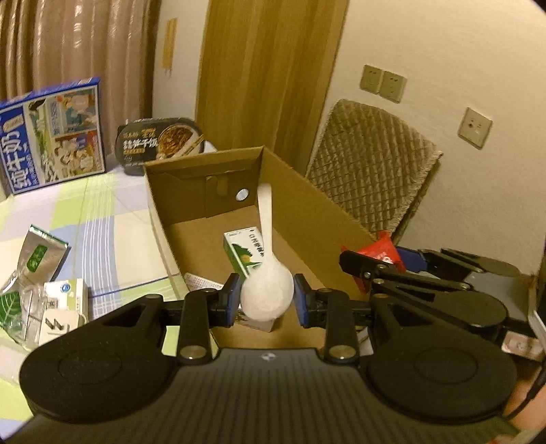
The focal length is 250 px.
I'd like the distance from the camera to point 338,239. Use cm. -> Around 33.6 centimetres
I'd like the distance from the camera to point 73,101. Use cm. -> Around 37.6 centimetres
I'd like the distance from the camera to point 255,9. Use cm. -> Around 54.4 centimetres
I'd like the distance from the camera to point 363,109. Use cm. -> Around 72.6 centimetres
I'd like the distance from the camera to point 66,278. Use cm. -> Around 29.4 centimetres
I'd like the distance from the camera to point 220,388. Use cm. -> Around 4.8 centimetres
